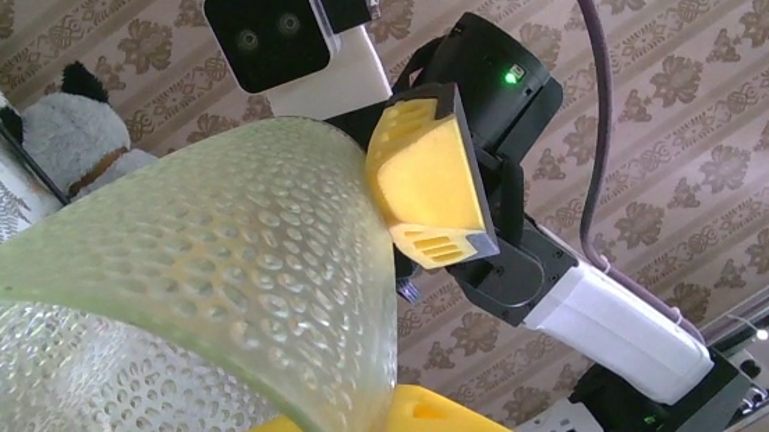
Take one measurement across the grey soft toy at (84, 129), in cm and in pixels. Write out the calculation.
Physical span ≈ 9.4 cm
Edge pixels: (39, 163), (112, 109)
Apparent span = sqrt((112 - 39)^2 + (163 - 109)^2) = 91 px
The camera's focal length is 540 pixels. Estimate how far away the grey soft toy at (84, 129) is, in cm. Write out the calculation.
Depth = focal length * physical span / apparent span = 540 * 9.4 / 91 = 55.8 cm
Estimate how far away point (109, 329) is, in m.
0.12
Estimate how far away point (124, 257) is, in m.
0.07
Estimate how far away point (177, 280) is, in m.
0.06
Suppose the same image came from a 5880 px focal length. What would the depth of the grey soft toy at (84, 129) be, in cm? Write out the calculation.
Depth = focal length * physical span / apparent span = 5880 * 9.4 / 91 = 607.4 cm
